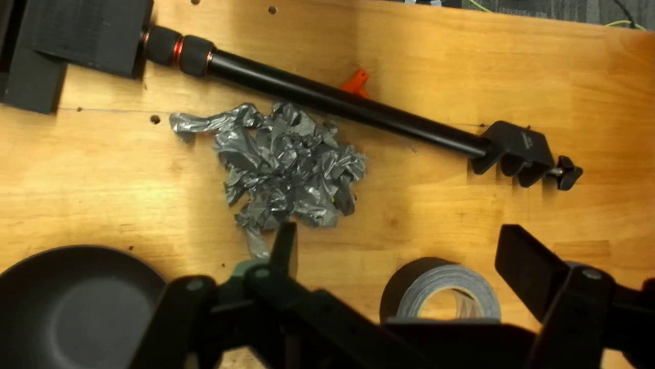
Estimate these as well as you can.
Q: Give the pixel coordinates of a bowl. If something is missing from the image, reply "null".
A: 84,308
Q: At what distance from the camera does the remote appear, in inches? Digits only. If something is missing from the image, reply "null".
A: null
